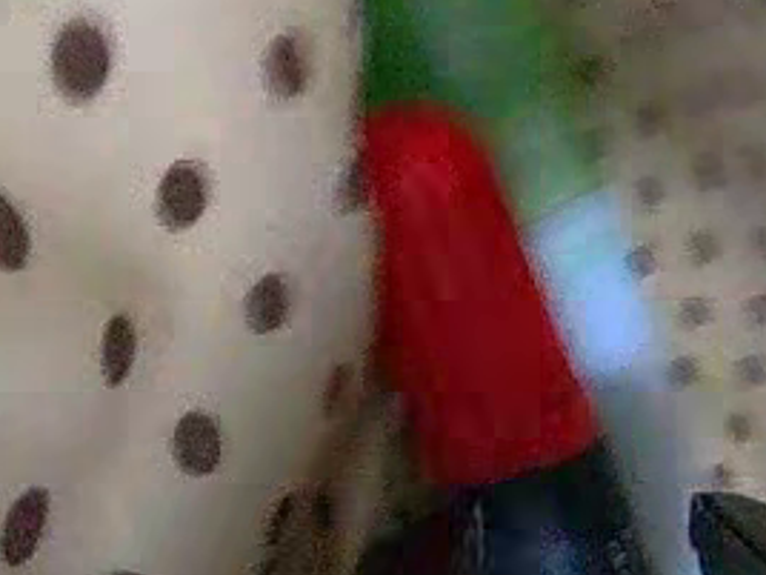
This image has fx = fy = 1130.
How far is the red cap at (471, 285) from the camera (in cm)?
9.2
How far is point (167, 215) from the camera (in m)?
0.067
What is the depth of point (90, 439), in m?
0.065
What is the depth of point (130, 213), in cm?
6.5
